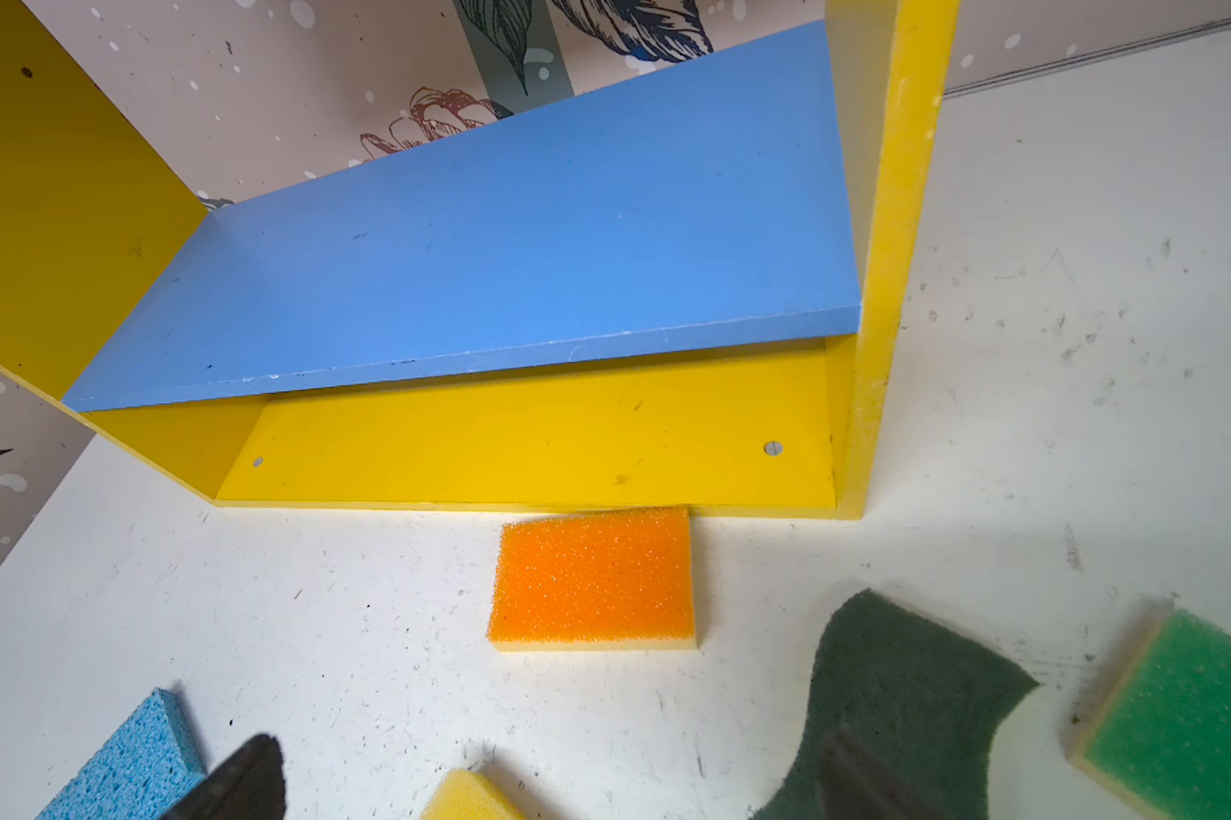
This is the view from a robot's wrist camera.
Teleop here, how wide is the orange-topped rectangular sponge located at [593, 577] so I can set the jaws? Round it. 7 cm.
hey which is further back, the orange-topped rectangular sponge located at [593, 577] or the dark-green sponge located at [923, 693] The orange-topped rectangular sponge.
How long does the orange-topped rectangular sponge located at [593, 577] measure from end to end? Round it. 11 cm.
